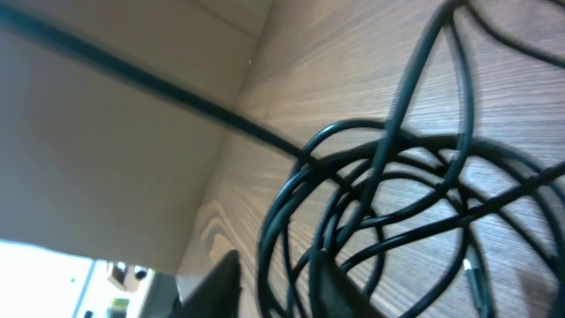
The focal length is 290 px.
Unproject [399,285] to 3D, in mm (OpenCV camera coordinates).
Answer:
(83, 88, 197)

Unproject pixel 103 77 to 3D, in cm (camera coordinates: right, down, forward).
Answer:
(-40.5, -18.7, 65.3)

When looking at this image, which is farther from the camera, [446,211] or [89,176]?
[89,176]

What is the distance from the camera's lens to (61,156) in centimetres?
63.5

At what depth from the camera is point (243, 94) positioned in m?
0.740

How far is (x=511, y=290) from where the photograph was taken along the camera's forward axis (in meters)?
0.144

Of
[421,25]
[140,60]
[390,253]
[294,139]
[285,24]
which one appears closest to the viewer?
[390,253]

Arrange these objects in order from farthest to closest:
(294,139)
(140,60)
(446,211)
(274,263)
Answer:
(140,60), (294,139), (274,263), (446,211)

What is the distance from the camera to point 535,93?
16.2 cm

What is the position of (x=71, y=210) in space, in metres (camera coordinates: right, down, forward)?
(-0.479, 0.120, 0.650)

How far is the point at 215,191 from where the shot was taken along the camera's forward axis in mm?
677

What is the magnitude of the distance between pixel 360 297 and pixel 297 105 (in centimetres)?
38.7

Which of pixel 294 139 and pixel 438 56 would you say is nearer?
pixel 438 56

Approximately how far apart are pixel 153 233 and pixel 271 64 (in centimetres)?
50.6

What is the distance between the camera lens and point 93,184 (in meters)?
0.661

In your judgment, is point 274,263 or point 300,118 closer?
point 274,263

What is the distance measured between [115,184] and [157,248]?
194 mm

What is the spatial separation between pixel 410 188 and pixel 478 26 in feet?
0.421

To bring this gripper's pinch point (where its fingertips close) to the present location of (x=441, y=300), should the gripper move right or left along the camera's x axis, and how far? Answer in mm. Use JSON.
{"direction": "right", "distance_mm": 97}

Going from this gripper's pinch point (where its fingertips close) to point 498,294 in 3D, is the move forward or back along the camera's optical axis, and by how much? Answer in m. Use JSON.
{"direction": "forward", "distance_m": 0.053}

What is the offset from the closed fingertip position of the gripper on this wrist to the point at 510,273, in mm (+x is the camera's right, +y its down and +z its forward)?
(119, 24, 51)

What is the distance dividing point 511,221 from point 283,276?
0.229 m

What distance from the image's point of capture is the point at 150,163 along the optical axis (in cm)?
70.1

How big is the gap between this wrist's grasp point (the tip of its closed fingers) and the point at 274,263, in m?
0.266

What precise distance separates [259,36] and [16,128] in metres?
0.601

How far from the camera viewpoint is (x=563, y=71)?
0.154 meters

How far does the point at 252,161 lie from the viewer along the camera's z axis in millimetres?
525
